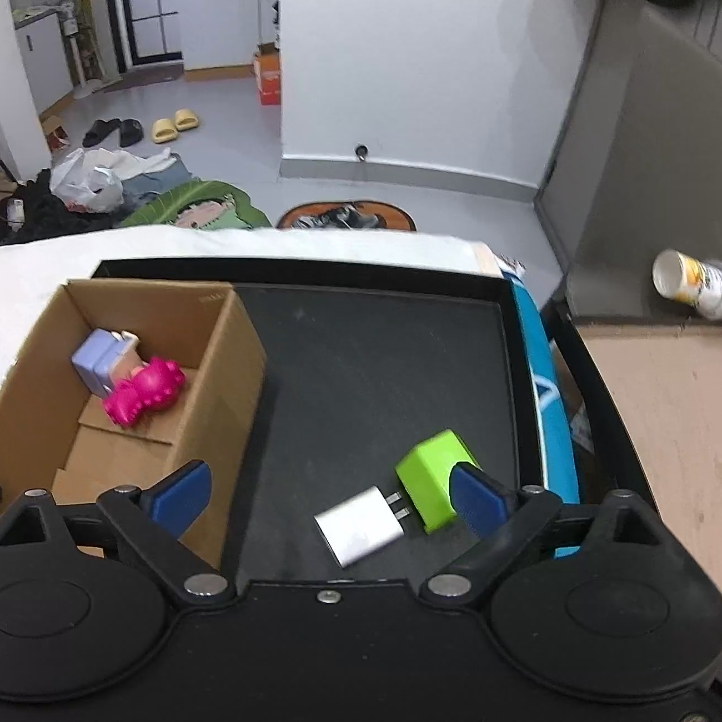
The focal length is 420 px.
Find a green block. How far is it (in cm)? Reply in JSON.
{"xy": [433, 481], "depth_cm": 24.9}
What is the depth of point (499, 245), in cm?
118.8
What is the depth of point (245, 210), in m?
1.208
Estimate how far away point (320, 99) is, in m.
1.112
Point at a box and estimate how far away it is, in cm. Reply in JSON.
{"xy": [227, 400], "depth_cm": 25.0}
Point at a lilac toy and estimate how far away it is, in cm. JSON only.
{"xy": [98, 364], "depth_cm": 28.6}
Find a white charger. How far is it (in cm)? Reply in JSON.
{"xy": [361, 524], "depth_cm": 25.8}
